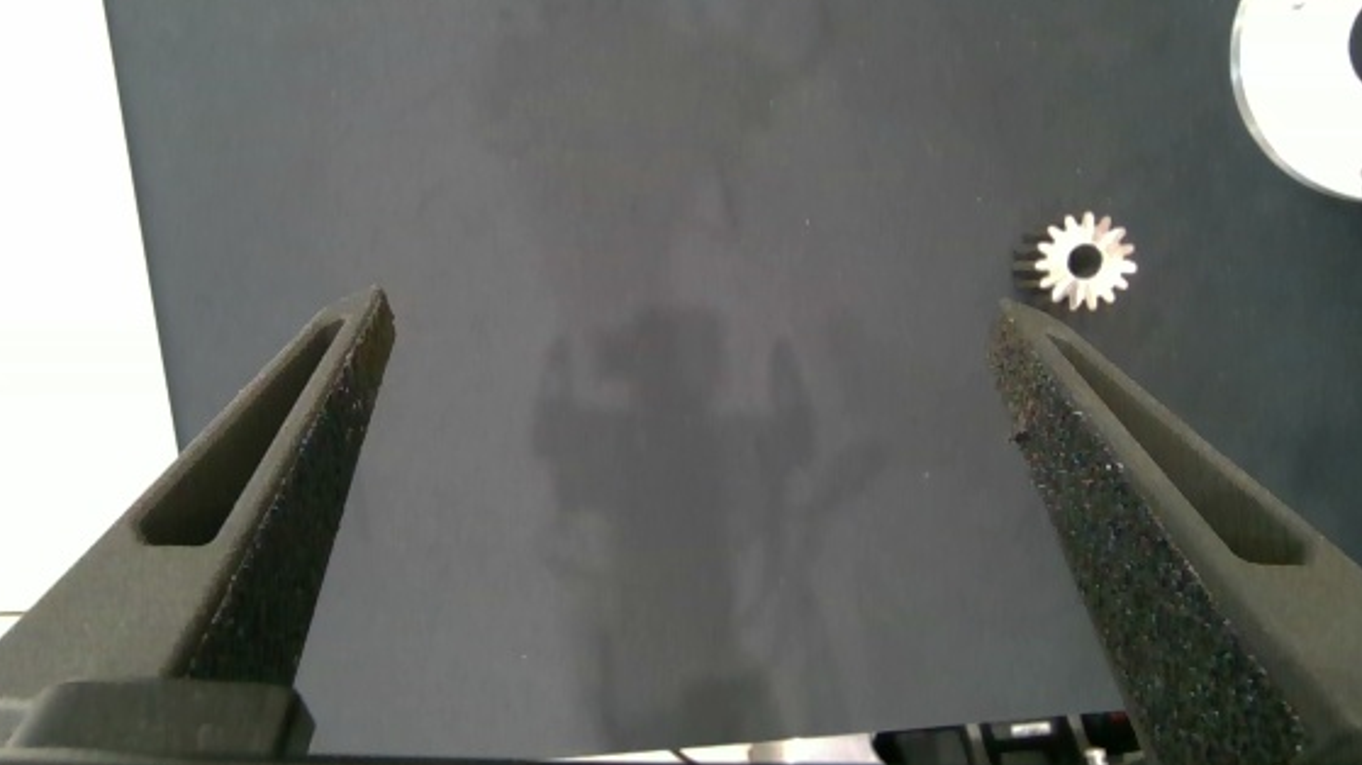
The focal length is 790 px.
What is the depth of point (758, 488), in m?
0.385
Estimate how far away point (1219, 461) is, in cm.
9.1
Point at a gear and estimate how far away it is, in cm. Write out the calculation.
Pixel: (1075, 266)
Edges: (1043, 236), (1124, 286)
Size in pixels = √((1124 - 1043)² + (286 - 236)²) = 95 px
Actual size ≈ 4.1 cm
Depth = focal length · actual size / size in pixels = 790 · 4.1 / 95 = 34.1 cm
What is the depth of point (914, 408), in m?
0.376
